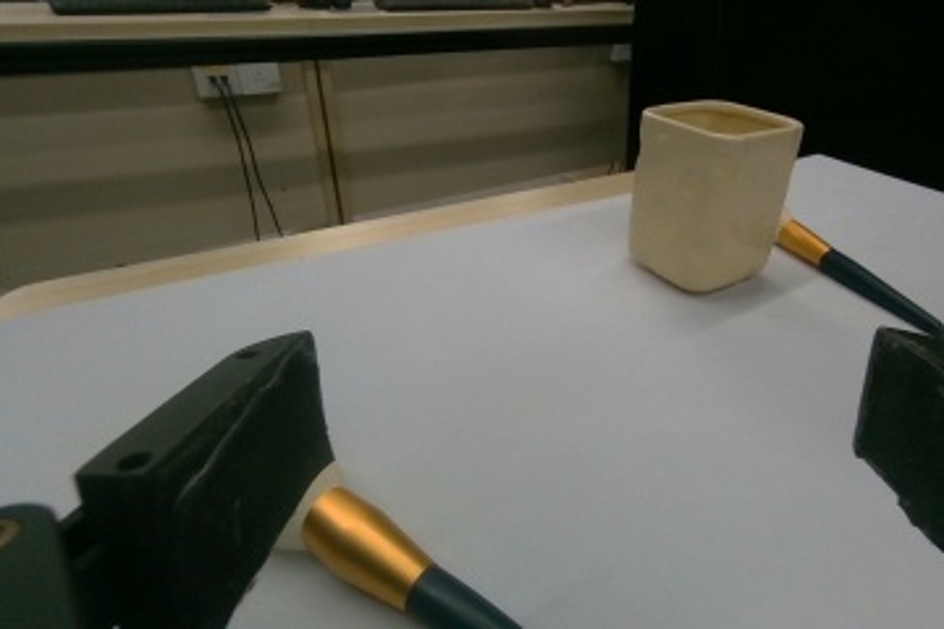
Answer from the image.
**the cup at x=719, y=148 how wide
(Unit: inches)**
Roughly 3.9 in.

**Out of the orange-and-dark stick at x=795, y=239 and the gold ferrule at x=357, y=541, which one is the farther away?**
The orange-and-dark stick, by depth.

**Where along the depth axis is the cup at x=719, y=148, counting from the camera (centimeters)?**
Looks like 33.0 cm.

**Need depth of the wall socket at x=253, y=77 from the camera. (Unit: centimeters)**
It's about 127.2 cm away.

